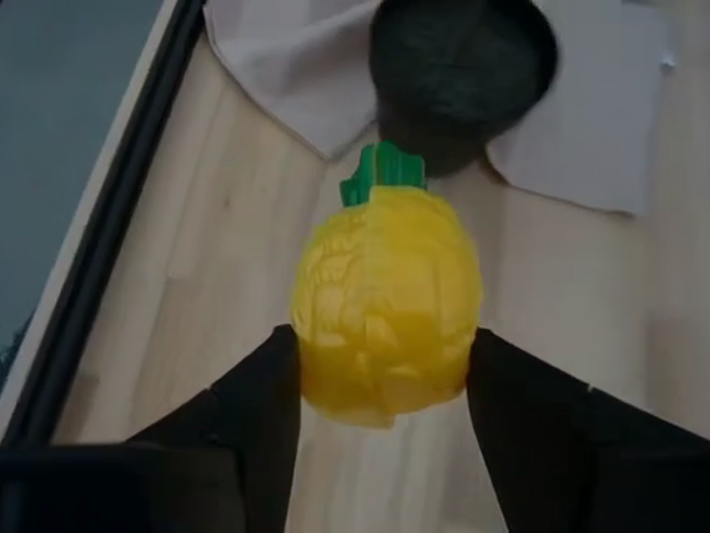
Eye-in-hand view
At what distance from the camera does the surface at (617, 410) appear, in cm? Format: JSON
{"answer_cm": 6.8}
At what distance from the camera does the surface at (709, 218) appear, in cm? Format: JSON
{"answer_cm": 38.9}
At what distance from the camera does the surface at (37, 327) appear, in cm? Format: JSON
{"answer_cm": 29.9}
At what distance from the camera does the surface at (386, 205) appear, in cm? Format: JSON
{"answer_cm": 10.3}
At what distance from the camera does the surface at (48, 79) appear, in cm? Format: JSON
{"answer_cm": 135.1}
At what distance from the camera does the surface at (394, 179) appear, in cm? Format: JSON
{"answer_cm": 12.6}
